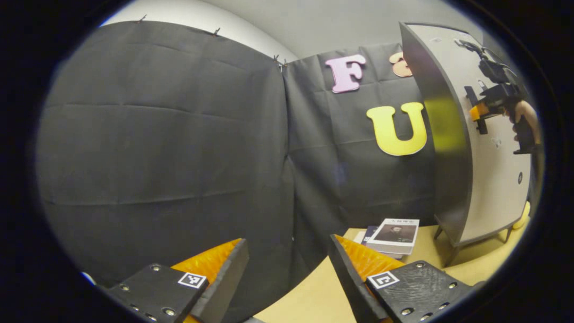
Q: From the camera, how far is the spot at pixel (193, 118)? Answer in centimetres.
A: 64.3 cm
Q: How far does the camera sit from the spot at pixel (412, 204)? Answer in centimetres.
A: 72.9 cm
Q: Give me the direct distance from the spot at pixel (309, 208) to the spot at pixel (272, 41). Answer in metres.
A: 2.631 m
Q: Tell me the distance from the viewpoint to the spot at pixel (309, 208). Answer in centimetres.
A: 107.7 cm
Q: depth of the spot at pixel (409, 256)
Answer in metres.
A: 0.448 m
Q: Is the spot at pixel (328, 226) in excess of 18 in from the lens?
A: yes
